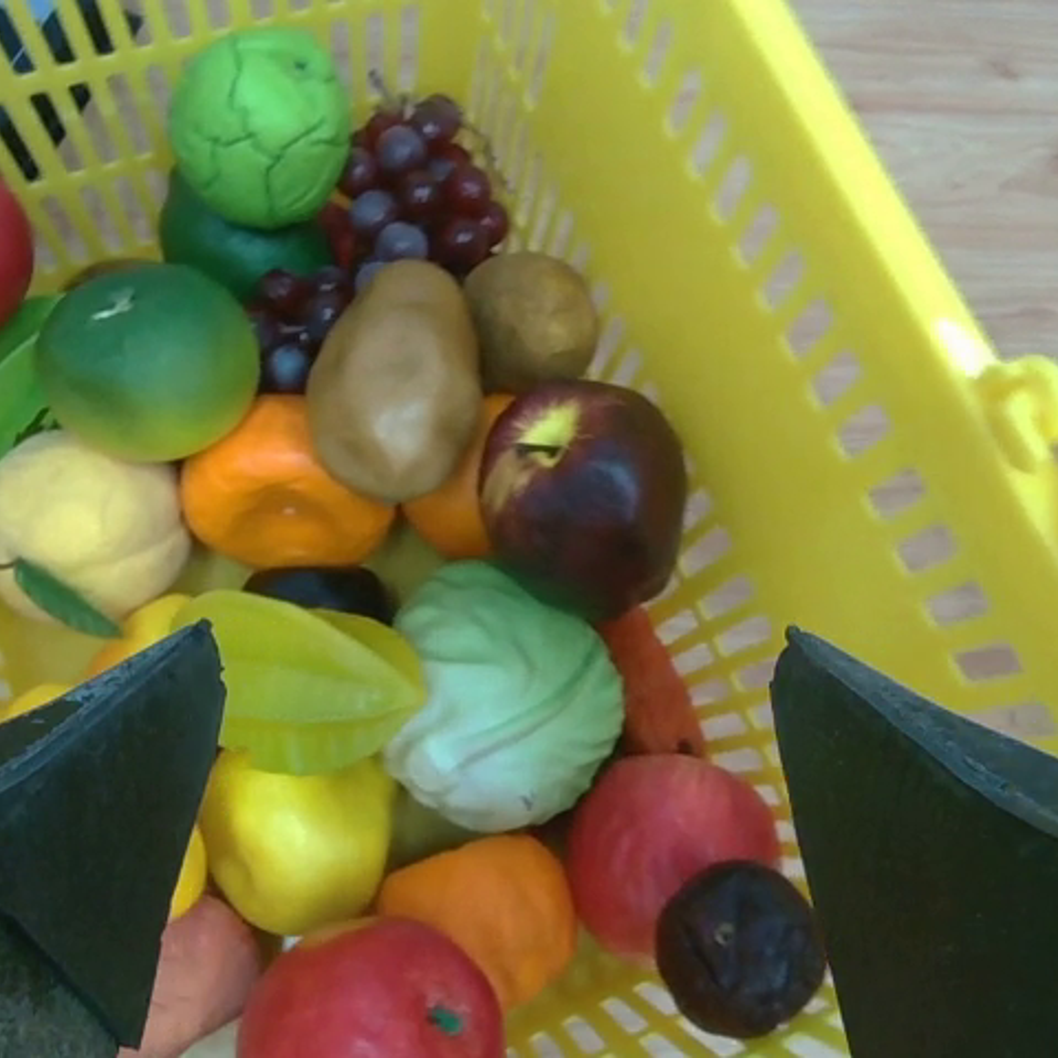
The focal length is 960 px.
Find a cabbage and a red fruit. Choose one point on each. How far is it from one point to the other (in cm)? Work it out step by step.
Cabbage: at (499, 750), depth ~ 31.9 cm
Red fruit: at (673, 816), depth ~ 32.7 cm
Gap in the image plane ~ 6.5 cm
Depth gap = 32.7 - 31.9 = 0.8 cm
Distance = sqrt(gap in the image plane**2 + depth gap**2) = sqrt(6.5**2 + 0.8**2) = 6.5 cm
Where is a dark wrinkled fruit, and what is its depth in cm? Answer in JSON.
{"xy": [739, 953], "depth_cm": 27.2}
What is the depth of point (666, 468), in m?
0.305
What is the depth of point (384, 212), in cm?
38.4
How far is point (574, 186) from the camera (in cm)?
35.0
